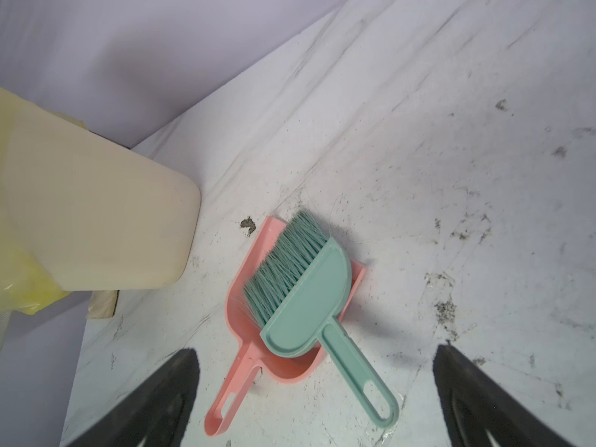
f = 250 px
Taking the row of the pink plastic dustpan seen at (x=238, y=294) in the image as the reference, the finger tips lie below it.
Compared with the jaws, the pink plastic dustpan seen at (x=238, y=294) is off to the left.
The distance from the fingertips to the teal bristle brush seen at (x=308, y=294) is 155 millimeters.
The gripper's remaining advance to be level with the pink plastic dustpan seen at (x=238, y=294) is 172 millimeters.
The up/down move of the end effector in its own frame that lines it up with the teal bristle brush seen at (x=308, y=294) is 88 millimeters down.
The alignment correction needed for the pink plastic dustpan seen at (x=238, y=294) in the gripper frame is 88 millimeters to the left and 129 millimeters down.
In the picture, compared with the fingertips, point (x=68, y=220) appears higher.
